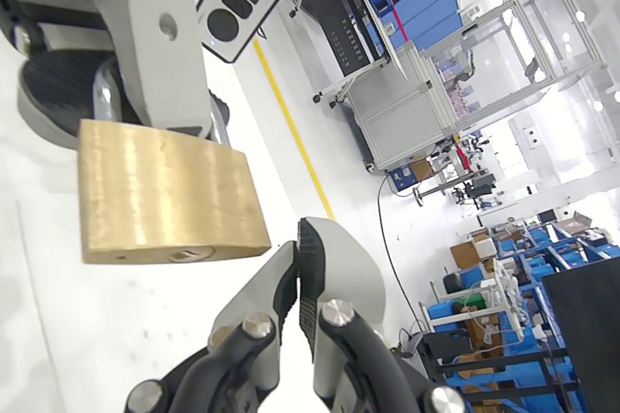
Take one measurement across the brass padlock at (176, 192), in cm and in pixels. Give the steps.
Actual span ~ 4.3 cm
Edges: (78, 192), (256, 192)
Span in the image = 256 - 78 = 178 px
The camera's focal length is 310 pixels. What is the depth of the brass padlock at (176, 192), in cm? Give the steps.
Depth = focal length * actual span / span in the image = 310 * 4.3 / 178 = 7.5 cm
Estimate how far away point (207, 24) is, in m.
0.17
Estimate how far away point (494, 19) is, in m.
2.65
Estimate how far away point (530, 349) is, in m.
2.42
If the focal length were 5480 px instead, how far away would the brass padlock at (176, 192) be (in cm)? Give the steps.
Depth = focal length * actual span / span in the image = 5480 * 4.3 / 178 = 132.4 cm
